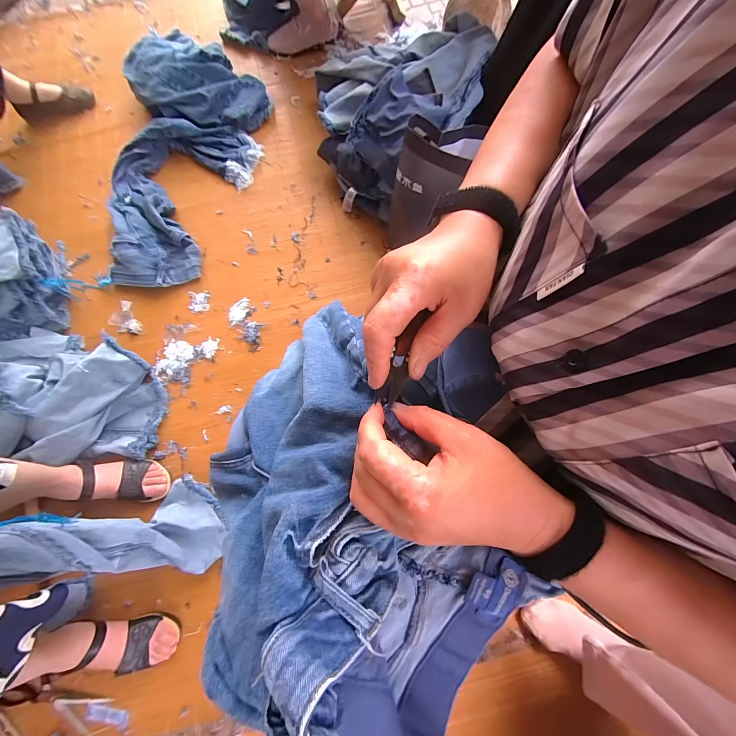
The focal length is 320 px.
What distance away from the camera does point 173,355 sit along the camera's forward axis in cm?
84.0

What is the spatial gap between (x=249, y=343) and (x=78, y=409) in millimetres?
401

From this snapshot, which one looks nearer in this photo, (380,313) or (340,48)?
(380,313)

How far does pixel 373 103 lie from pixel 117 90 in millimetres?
1001

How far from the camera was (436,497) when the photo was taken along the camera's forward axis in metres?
0.183

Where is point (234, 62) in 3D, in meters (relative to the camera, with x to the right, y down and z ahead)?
(-0.471, -1.078, 1.134)

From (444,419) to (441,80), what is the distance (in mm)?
831

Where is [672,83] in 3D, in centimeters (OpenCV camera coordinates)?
(12.9, -12.0, 13.6)

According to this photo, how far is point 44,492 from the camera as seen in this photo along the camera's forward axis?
61.8cm

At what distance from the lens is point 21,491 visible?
0.584 meters

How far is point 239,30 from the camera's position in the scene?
3.686ft

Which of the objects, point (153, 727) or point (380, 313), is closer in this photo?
point (380, 313)

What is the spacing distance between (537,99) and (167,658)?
106.7cm

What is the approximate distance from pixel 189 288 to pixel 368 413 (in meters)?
0.868

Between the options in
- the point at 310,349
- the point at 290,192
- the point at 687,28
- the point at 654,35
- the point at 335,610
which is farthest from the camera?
the point at 290,192

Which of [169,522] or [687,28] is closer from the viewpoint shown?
[687,28]

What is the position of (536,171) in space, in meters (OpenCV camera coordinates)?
(0.132, -0.154, 0.252)

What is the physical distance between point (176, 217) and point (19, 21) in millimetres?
1189

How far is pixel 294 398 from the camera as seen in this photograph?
389 millimetres

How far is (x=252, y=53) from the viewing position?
110.3cm

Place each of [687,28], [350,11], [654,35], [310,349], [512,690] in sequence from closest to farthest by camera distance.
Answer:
[687,28] < [654,35] < [310,349] < [512,690] < [350,11]

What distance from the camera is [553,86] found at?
0.832ft

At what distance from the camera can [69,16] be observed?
1.154 metres
